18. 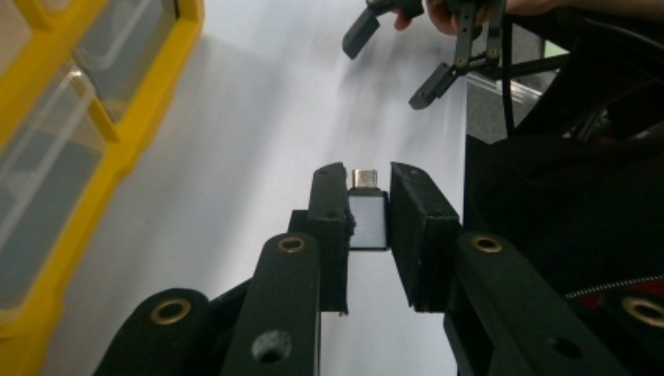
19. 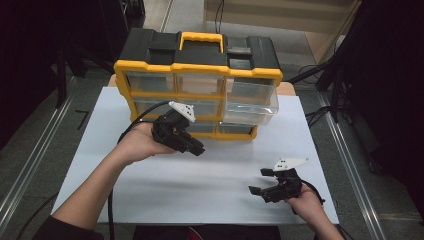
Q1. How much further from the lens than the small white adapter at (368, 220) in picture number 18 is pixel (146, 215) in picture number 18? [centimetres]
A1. 13.2 centimetres

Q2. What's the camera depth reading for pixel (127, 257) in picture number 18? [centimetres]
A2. 22.5 centimetres

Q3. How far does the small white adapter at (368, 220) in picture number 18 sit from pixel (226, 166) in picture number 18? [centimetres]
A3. 18.7 centimetres

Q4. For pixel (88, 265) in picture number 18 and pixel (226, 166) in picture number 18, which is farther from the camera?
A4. Pixel (226, 166) in picture number 18

